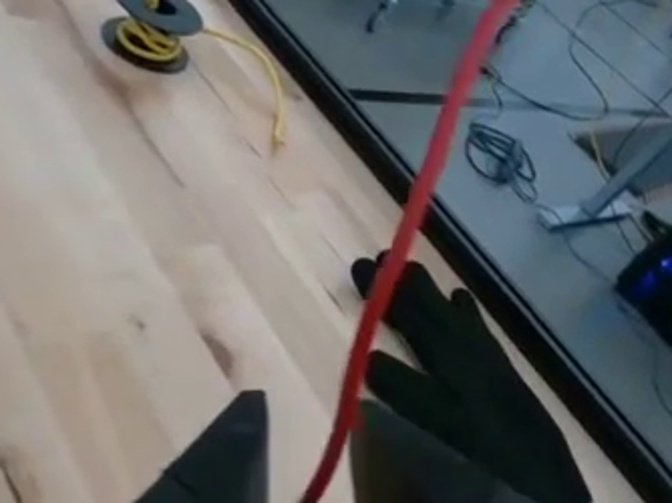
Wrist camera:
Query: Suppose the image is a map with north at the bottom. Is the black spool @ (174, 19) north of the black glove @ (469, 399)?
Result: No
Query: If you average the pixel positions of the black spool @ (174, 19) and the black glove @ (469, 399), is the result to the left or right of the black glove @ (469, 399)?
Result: Left
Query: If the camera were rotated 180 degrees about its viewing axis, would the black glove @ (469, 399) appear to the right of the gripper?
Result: No
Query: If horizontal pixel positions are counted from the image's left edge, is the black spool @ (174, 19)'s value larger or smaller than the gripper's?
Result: Smaller
